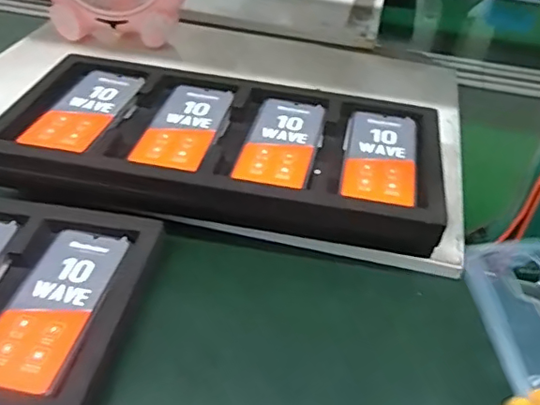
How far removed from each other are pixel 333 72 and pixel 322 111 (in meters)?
0.22

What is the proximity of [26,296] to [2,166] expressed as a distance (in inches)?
5.68

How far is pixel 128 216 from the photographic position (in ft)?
1.87

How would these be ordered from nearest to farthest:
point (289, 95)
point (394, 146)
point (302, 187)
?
point (302, 187)
point (394, 146)
point (289, 95)

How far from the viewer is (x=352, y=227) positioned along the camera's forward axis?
1.741ft

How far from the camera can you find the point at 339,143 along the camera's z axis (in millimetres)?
626

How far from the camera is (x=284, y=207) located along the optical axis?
529mm

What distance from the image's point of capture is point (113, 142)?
0.58m

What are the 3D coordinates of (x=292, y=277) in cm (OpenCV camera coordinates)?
(2.4, 7.6, 54.1)

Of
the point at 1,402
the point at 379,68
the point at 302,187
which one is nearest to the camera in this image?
the point at 1,402

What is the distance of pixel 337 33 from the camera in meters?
1.00

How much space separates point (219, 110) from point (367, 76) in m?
0.30

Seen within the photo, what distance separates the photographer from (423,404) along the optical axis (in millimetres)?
456

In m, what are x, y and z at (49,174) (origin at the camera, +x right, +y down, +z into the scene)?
(-0.225, -0.028, 0.555)

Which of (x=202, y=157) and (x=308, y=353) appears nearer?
(x=308, y=353)

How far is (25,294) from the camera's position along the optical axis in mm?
498

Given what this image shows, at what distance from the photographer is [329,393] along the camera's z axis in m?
0.47

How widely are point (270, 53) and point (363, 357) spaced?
576mm

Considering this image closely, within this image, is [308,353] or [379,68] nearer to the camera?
[308,353]

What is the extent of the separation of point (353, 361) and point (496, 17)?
3.944 feet

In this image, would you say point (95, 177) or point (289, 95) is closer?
point (95, 177)

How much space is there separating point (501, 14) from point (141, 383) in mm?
1314

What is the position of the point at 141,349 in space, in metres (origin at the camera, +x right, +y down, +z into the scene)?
(-0.117, 0.133, 0.489)
